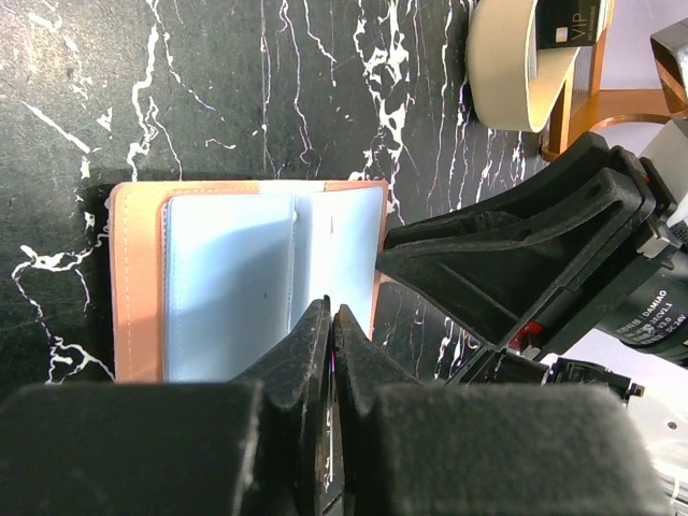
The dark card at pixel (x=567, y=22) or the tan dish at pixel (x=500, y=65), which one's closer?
The tan dish

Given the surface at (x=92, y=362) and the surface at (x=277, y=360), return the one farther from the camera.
The surface at (x=92, y=362)

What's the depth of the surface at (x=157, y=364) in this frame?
Roughly 134 millimetres

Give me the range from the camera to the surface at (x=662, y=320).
Roughly 189 millimetres

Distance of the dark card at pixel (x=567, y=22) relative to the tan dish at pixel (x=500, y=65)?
Roughly 130 millimetres

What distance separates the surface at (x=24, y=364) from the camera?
Roughly 117 millimetres

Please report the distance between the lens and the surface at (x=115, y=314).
Roughly 121 millimetres

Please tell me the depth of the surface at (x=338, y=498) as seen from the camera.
Roughly 284 millimetres

